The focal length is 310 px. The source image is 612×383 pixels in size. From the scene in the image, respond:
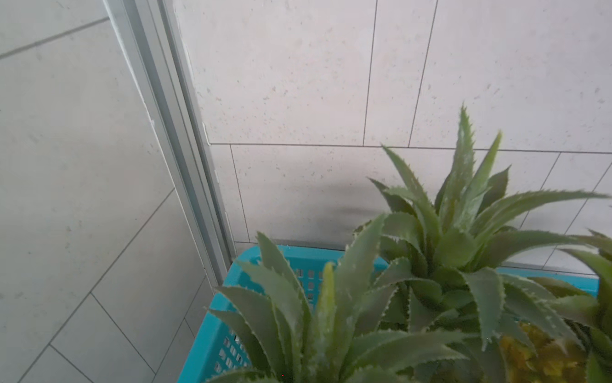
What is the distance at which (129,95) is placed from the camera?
234 mm

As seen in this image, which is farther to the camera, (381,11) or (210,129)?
(210,129)

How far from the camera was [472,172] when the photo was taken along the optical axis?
155 mm

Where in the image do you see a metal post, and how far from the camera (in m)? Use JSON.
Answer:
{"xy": [165, 102], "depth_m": 0.248}

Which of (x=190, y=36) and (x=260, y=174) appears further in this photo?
(x=260, y=174)

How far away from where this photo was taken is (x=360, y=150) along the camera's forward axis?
0.287 meters

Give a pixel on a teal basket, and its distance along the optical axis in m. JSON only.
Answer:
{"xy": [203, 355], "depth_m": 0.225}

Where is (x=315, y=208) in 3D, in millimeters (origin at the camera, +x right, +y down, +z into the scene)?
(8, 19, 330)

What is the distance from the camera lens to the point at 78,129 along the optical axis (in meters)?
0.194

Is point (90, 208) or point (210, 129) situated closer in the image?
point (90, 208)

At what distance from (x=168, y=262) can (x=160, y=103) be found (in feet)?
0.457

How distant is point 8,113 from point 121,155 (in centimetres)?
7.8

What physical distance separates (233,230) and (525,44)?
0.306m

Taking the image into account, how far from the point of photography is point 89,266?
0.664 ft

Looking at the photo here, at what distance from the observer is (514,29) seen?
22.7cm

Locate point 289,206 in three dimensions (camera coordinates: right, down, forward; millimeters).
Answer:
(-19, 17, 334)

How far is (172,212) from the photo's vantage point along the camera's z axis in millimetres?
295

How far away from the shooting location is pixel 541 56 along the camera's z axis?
233mm

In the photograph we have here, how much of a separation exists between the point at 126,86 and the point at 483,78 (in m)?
0.265
